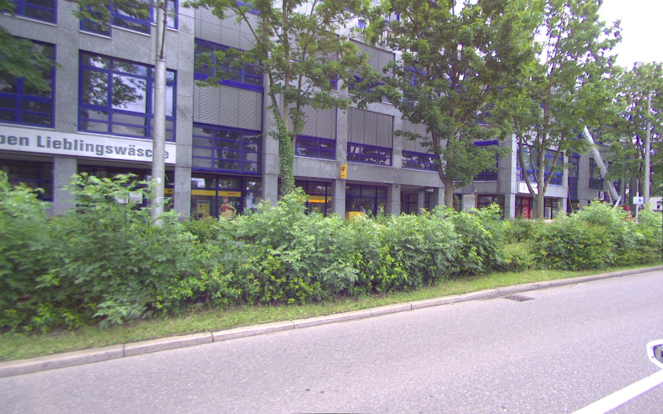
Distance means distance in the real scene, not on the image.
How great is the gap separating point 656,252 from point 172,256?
14.2 m

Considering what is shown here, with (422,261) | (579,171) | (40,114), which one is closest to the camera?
(422,261)

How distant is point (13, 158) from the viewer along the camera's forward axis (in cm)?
1302

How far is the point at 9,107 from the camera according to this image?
436 inches

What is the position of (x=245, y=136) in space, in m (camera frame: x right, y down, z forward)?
(-4.04, -3.20, 15.55)

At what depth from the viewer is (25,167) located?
13.2 m

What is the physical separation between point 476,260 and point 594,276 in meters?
3.63

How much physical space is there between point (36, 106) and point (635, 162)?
37840 millimetres

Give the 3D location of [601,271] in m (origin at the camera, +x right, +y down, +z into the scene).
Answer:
(7.22, 1.62, 9.18)

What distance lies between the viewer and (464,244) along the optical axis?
26.0 feet

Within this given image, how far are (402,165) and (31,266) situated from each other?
17.9m

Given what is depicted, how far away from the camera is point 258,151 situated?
52.2 feet

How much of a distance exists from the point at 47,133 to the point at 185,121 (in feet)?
14.4

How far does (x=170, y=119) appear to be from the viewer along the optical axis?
44.6 feet

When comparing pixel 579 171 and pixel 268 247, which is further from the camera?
pixel 579 171

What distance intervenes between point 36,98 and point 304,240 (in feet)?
39.0

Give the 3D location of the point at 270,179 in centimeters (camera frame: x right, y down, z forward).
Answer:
(-291, -132, 1563)

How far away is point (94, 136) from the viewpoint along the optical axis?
39.3 feet

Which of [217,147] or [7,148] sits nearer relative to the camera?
[7,148]

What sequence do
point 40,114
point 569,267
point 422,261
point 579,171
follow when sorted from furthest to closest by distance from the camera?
point 579,171 → point 40,114 → point 569,267 → point 422,261

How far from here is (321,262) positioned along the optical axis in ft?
18.7

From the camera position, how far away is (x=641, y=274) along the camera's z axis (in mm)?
9244
